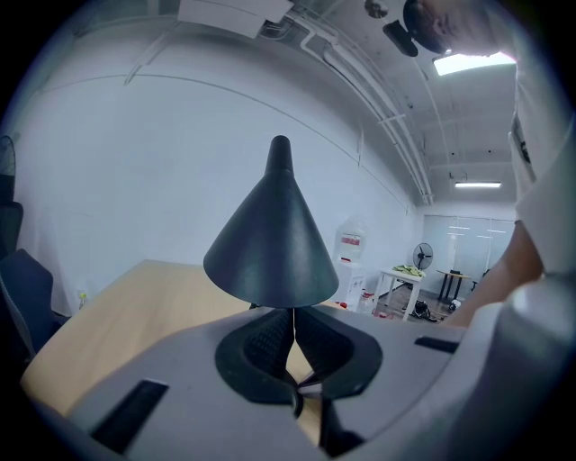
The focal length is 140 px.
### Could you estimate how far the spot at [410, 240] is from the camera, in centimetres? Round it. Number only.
345

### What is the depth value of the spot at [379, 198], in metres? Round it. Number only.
2.00

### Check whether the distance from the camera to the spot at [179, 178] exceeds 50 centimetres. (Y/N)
Y.

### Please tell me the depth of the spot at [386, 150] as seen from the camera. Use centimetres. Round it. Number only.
216

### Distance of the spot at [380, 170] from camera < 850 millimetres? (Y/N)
N.

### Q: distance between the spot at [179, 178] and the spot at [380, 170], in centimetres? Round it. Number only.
272

